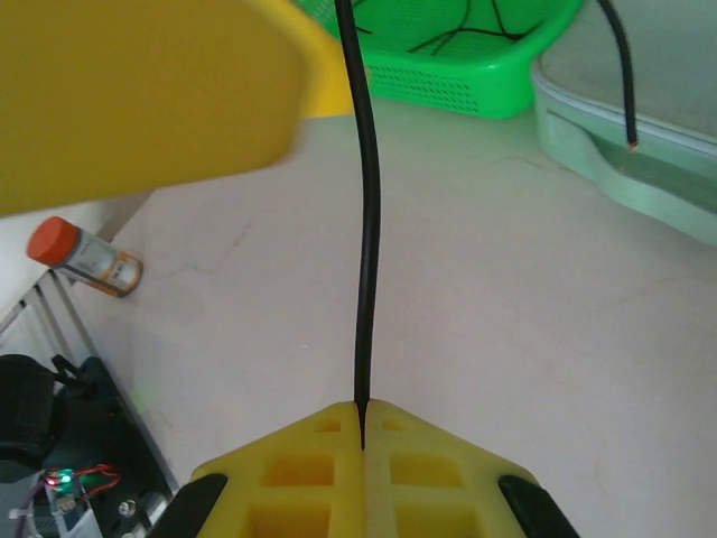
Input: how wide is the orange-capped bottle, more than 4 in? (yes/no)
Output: no
